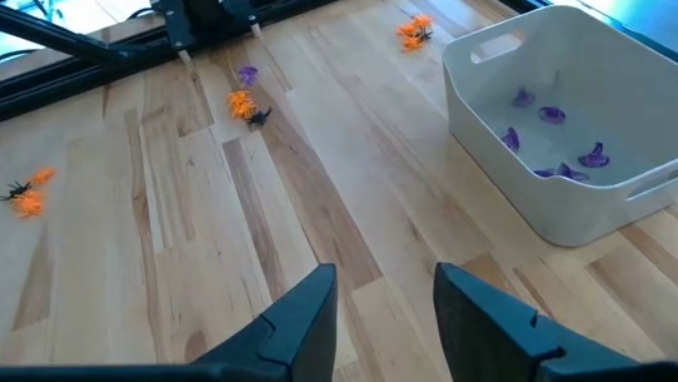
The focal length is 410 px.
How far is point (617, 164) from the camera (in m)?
0.346
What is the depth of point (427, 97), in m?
0.444
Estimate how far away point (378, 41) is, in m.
0.524
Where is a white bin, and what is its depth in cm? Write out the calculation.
Location: (646, 110)
Endpoints: (512, 18), (672, 202)
Size in pixels = √((672 − 512)² + (202 − 18)²) = 244 px
True size ≈ 20.3 cm
Distance from the camera = focal length × true size / size in pixels = 410 × 20.3 / 244 = 34.1 cm
